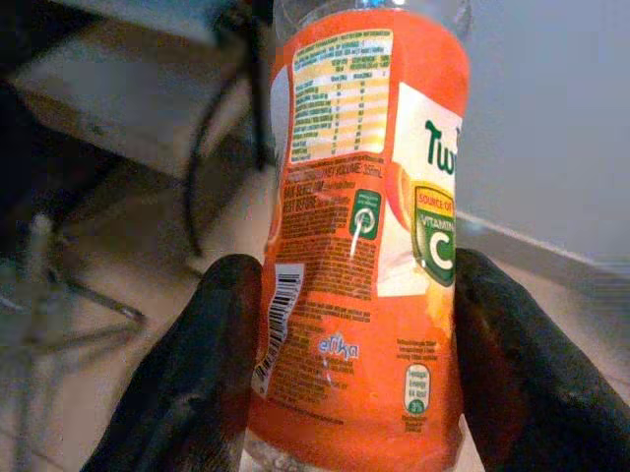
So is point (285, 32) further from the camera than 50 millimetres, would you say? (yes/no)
Yes.
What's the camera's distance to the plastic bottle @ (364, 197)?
Approx. 73 millimetres.
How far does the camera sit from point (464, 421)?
Approx. 77 millimetres.
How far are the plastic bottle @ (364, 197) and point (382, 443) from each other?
Approx. 42 millimetres.
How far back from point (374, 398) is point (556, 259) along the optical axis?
Approx. 743 millimetres.
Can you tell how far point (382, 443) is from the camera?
Approx. 66 millimetres.
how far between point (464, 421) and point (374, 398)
Approx. 23 millimetres.
